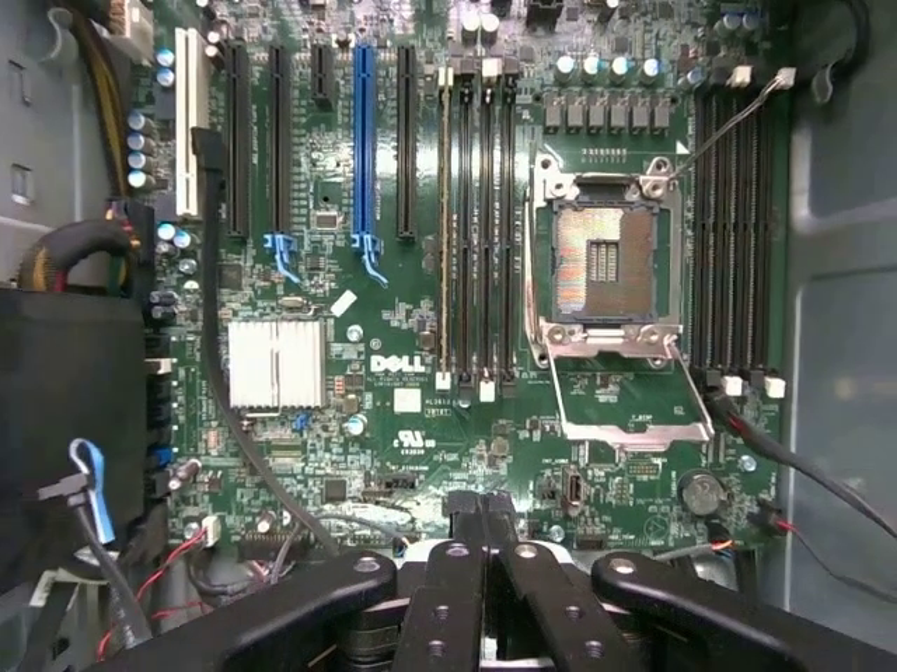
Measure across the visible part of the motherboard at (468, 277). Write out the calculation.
Actual span ≈ 30.8 cm
Opposite edges: (157, 277), (784, 277)
Apparent span = 784 − 157 = 627 px
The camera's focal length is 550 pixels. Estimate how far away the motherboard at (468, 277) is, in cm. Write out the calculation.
Distance from the camera = focal length × actual span / apparent span = 550 × 30.8 / 627 = 27.0 cm
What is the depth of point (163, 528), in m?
0.27
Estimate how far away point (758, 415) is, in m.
0.27
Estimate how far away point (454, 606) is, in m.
0.09
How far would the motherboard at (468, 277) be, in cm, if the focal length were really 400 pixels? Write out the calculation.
Distance from the camera = focal length × actual span / apparent span = 400 × 30.8 / 627 = 19.6 cm
